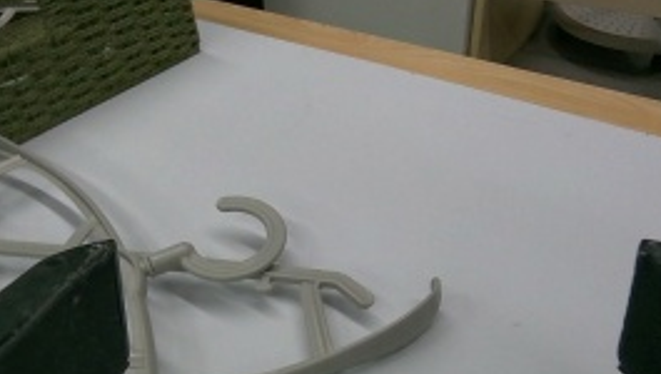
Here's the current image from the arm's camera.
Compute the depth of pixel [46, 120] in camera coordinates. (Unit: inches) Answer in JSON.
Answer:
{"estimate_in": 18.2}
Please report the distance between the lens and pixel [130, 255]. (Unit: inches) Answer in JSON.
Answer:
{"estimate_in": 11.9}
I need to know: is pixel [113, 145] over 9 inches from the camera? Answer in JSON.
Answer:
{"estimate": true}
Looking at this photo, would you say pixel [300, 88] is nearer to the camera than pixel [502, 240]? Answer in JSON.
Answer:
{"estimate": false}
